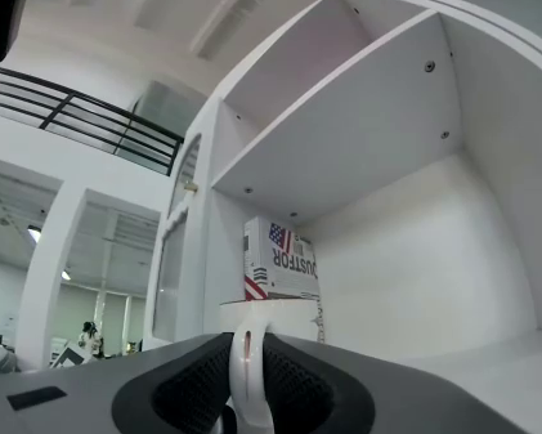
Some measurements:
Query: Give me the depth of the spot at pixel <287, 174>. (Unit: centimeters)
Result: 32.7 cm.
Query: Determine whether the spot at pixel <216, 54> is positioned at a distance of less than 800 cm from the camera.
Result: Yep.
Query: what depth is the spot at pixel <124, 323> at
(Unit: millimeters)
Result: 4955 mm.
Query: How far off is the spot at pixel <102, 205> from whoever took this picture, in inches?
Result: 61.2 in.
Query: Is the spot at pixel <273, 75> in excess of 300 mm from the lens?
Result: Yep.
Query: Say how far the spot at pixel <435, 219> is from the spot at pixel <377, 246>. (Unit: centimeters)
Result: 11.1 cm.
